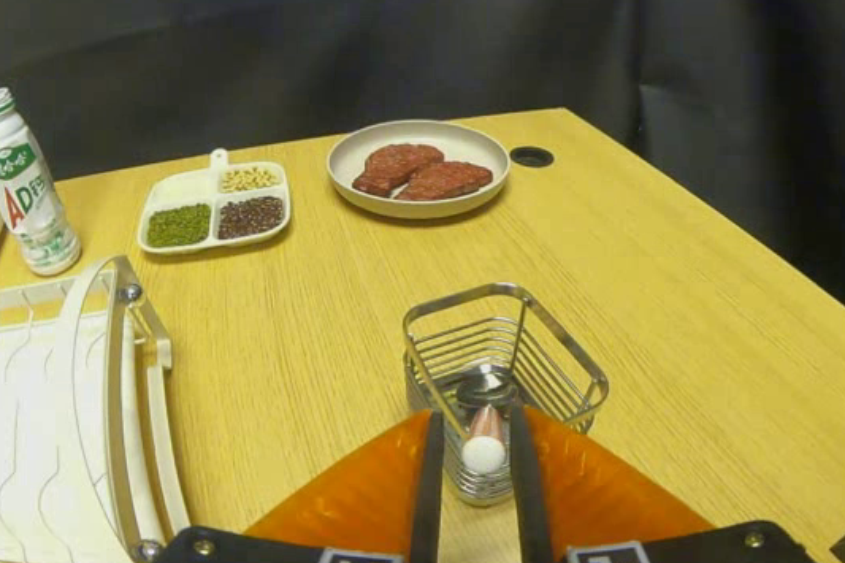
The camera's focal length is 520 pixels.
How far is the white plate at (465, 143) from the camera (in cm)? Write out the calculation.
Actual size ≈ 20.0 cm
Edge pixels: (328, 168), (508, 168)
Apparent size = 508 - 328 = 180 px
Depth = focal length × actual size / apparent size = 520 × 20.0 / 180 = 57.8 cm
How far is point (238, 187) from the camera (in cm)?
51.9
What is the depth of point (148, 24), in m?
0.61
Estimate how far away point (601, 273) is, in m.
0.43
